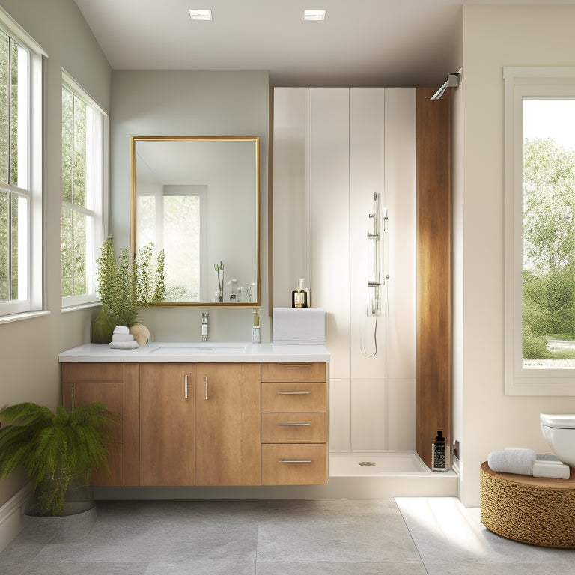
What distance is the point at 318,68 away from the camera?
4.12 metres

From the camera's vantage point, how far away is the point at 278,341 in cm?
386

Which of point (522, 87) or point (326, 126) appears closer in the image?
point (522, 87)

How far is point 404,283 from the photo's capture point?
408 cm

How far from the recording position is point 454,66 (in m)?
3.62

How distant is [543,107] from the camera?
11.0ft

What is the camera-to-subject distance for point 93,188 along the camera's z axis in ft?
13.0

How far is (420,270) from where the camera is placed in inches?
155

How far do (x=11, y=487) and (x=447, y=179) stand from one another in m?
2.98

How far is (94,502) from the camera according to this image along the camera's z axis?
3.34 meters

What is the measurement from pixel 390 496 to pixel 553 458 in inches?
36.8

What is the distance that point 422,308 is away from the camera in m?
3.93

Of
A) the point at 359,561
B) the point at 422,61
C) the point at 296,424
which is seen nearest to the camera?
the point at 359,561

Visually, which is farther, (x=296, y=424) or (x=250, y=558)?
(x=296, y=424)

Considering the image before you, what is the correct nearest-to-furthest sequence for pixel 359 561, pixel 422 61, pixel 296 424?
pixel 359 561, pixel 296 424, pixel 422 61

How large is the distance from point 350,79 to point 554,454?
2.79 meters

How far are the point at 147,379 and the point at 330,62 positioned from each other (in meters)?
2.39

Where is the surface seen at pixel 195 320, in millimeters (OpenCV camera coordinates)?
(-633, 223, 4117)

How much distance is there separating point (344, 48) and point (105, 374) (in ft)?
8.10

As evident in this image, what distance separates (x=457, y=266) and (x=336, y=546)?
169 centimetres

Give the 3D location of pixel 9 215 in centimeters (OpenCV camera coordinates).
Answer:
(-132, -34, 285)

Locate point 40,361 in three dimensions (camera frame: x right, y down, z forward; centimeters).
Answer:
(-125, 37, 303)
